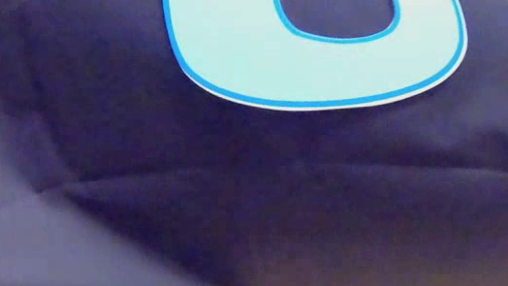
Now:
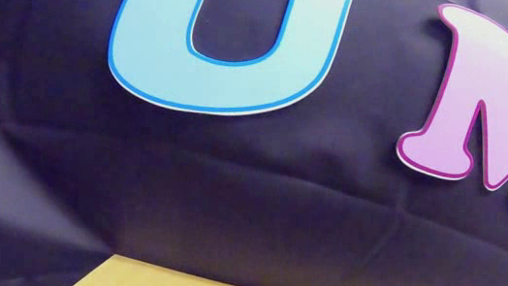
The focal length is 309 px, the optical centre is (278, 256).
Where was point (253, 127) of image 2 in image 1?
[407, 116]
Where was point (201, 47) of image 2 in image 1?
[305, 27]
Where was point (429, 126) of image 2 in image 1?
out of view
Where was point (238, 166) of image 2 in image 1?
[400, 167]
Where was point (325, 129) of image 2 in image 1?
[486, 104]
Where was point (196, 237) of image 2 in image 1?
[354, 263]
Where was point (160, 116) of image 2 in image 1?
[281, 127]
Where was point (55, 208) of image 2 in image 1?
[165, 267]
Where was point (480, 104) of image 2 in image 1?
out of view
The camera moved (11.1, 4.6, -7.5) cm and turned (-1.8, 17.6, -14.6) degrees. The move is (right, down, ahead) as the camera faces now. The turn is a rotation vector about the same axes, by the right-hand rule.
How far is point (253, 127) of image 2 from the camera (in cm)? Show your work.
In image 1: (407, 116)
Lens distortion: too large to triangulate
Estimated depth ≈ 35.3 cm
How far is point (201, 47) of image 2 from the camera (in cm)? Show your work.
In image 1: (305, 27)
Lens distortion: too large to triangulate
Estimated depth ≈ 27.8 cm
